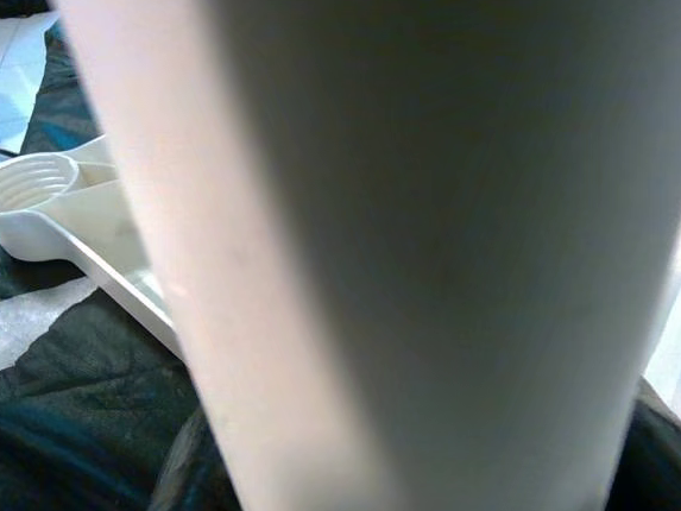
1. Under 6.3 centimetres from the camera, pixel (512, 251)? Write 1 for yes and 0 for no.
1
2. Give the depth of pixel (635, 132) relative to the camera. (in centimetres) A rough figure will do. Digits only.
4
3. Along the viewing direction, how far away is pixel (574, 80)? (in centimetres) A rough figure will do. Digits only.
4
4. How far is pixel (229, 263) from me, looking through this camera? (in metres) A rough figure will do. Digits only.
0.05
